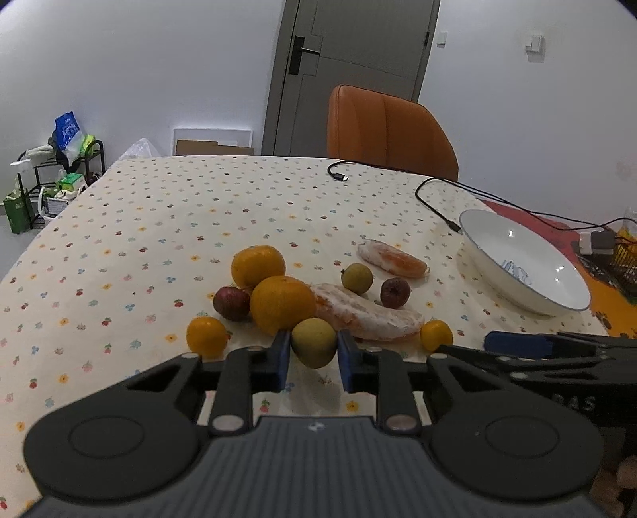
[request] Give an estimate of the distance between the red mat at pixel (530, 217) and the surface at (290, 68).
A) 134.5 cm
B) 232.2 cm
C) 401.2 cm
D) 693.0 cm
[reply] A
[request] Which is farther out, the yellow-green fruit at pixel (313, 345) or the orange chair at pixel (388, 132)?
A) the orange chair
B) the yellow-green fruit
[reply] A
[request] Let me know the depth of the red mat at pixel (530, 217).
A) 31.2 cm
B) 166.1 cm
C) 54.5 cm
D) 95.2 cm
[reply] C
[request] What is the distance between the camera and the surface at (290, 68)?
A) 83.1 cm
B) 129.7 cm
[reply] B
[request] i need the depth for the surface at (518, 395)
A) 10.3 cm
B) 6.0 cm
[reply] B
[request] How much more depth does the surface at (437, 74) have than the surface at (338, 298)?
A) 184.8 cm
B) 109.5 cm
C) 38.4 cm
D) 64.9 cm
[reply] B
